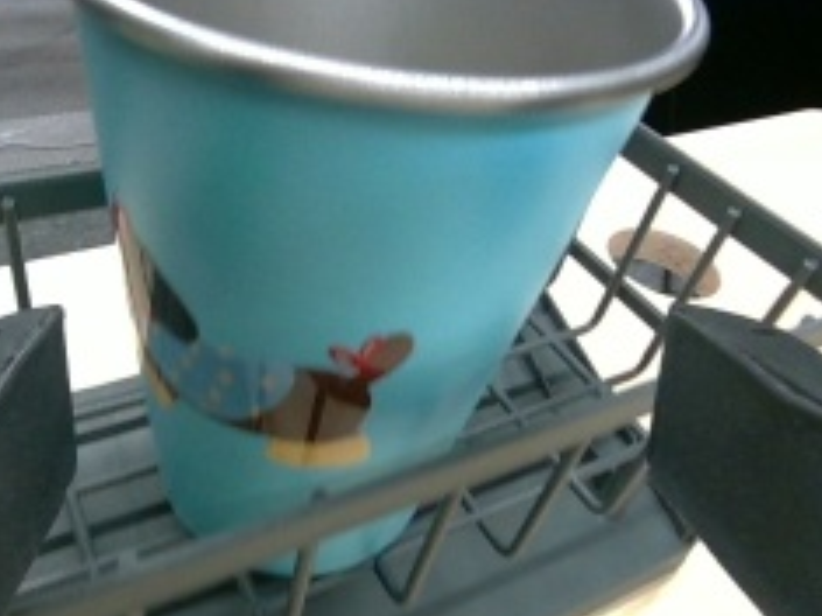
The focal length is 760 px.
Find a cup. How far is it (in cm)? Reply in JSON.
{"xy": [383, 50], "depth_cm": 14.4}
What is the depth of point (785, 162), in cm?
42.7
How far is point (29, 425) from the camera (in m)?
0.084
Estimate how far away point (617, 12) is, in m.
0.111
